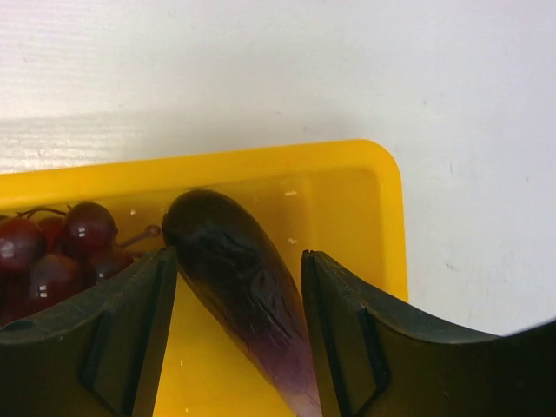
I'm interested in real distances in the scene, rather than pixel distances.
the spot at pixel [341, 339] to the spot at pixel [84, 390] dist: 0.057 meters
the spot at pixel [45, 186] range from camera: 0.119 meters
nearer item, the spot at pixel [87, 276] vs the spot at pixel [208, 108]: the spot at pixel [87, 276]
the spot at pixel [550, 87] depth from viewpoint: 0.264 meters
